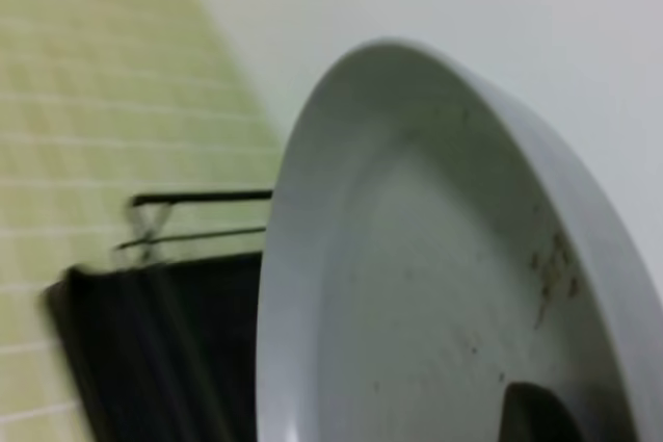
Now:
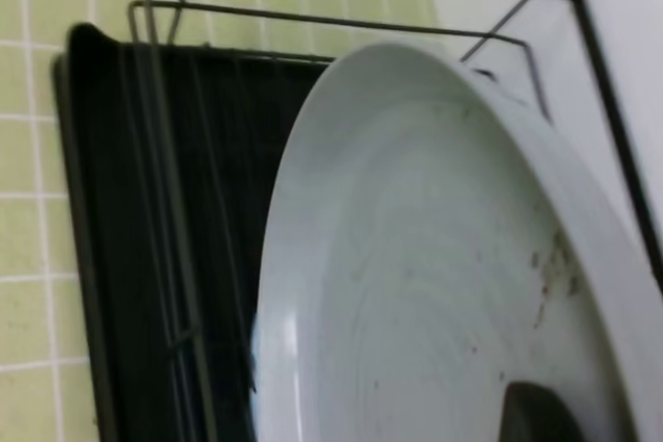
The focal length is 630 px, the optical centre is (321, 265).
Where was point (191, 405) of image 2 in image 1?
out of view
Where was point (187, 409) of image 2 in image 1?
out of view
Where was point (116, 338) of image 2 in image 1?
out of view
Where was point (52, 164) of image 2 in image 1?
[63, 380]
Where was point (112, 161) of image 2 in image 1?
[113, 366]
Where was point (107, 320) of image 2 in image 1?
out of view
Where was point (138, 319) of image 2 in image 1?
out of view
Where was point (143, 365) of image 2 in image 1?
out of view
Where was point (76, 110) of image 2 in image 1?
[75, 330]
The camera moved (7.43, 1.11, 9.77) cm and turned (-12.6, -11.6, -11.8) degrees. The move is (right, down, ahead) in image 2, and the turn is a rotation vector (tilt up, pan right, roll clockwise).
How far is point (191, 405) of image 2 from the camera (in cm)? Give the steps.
In image 1: out of view, so can't triangulate
Depth by eye ≈ 38.4 cm
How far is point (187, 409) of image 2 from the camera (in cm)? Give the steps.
In image 1: out of view, so can't triangulate
Depth by eye ≈ 38.2 cm
